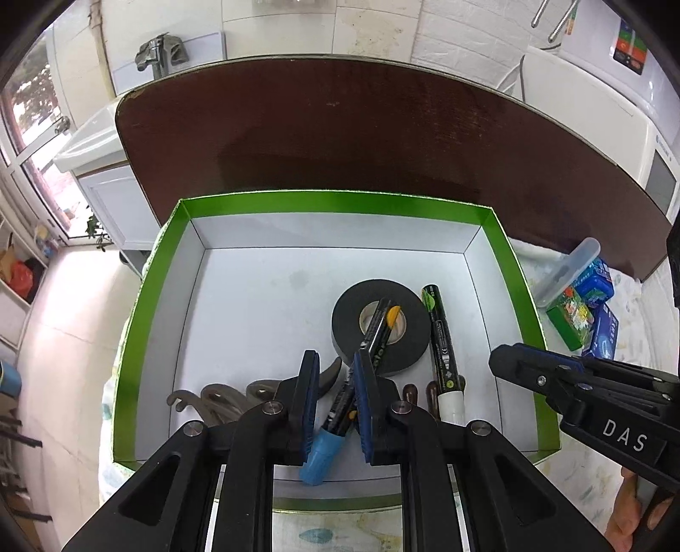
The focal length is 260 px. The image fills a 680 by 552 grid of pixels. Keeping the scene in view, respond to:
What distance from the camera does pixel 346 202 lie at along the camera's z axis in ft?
0.62

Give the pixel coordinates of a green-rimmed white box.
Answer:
(140,297)

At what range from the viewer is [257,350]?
0.18 meters

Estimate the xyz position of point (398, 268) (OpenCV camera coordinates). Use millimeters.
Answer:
(51, -15, 223)

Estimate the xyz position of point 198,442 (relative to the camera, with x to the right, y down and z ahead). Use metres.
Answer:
(-0.038, 0.043, 0.054)

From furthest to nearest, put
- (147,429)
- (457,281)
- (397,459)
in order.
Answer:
(457,281)
(147,429)
(397,459)

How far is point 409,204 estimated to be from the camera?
192mm

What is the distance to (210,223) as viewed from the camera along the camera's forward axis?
197 mm

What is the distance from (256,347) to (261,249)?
0.09 m

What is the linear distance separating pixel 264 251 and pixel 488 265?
0.20 m

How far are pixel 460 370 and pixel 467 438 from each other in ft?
0.44

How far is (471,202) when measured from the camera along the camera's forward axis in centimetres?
23.0

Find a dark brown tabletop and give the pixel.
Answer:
(383, 128)

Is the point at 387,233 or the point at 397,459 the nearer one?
the point at 397,459

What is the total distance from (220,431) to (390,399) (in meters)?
0.06

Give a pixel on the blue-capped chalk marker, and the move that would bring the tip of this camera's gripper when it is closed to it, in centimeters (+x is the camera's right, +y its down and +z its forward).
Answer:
(325,450), offset (-0.7, 5.8, -0.5)

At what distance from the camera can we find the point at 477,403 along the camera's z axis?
6.42 inches

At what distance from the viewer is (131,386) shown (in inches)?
4.26

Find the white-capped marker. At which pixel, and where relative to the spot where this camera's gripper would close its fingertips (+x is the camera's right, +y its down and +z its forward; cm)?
(442, 348), offset (7.2, 0.9, 3.6)

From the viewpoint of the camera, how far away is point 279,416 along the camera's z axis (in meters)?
0.07

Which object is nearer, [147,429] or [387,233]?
[147,429]

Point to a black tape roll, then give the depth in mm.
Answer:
(353, 327), 172 mm
